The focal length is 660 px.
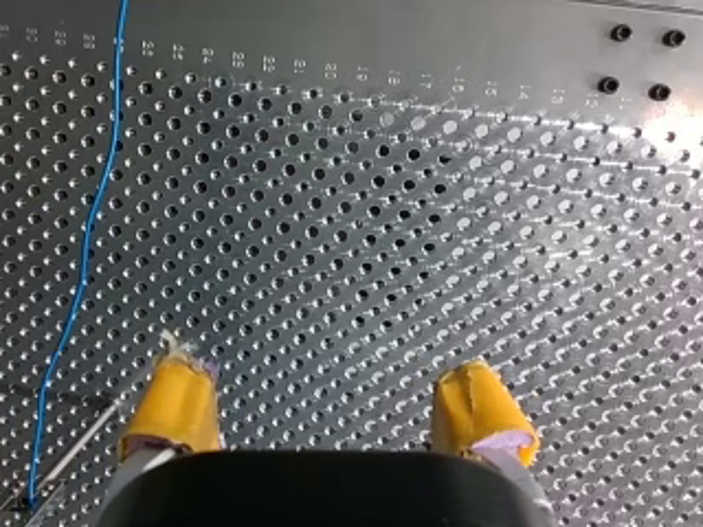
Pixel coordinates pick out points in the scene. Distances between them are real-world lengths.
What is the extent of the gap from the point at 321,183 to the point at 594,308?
0.197m

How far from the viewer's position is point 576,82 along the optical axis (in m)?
0.407

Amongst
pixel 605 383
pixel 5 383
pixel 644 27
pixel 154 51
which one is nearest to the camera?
pixel 644 27

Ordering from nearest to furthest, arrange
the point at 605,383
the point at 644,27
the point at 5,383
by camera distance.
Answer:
the point at 644,27 → the point at 605,383 → the point at 5,383

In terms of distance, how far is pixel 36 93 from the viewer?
437 millimetres

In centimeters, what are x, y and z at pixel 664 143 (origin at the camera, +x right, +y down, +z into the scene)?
(18.8, -7.2, 41.2)

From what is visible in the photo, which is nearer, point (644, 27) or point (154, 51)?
point (644, 27)

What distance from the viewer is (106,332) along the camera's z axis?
48.2 centimetres

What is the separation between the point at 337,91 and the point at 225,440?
26.9 centimetres

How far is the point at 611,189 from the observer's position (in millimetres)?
423

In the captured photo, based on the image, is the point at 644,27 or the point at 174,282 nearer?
the point at 644,27

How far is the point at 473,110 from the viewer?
0.418 meters

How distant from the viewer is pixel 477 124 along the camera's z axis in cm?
41.9

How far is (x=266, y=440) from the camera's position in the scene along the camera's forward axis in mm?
493

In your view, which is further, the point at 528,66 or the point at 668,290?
the point at 668,290

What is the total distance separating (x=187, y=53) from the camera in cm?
42.2

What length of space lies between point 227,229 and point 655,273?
28.1 centimetres

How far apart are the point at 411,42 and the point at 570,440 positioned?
0.289 metres

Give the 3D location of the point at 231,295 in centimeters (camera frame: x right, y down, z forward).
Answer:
(-8.5, 2.3, 46.6)

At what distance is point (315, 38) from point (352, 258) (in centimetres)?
14.2

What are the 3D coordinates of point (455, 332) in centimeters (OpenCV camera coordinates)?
(7.1, 4.8, 45.6)

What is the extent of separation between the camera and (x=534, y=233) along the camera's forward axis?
435 mm

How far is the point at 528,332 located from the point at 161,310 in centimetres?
25.8
